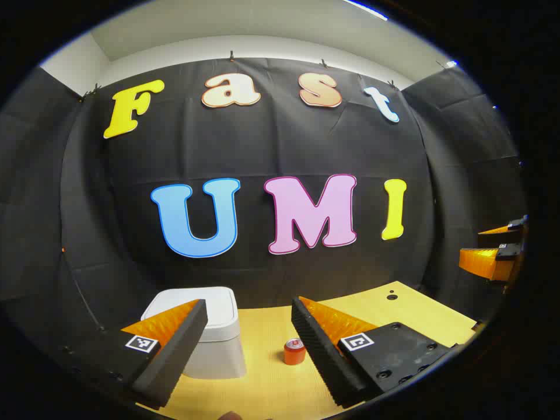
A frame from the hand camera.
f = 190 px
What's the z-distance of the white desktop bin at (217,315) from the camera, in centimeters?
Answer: Roughly 32 cm
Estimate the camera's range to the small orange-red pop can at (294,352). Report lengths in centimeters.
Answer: Roughly 35 cm
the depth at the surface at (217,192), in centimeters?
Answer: Roughly 62 cm
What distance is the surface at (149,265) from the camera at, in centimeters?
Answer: Roughly 61 cm
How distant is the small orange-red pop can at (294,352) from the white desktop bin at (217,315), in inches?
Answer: Roughly 10 in
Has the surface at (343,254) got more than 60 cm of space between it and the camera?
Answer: Yes
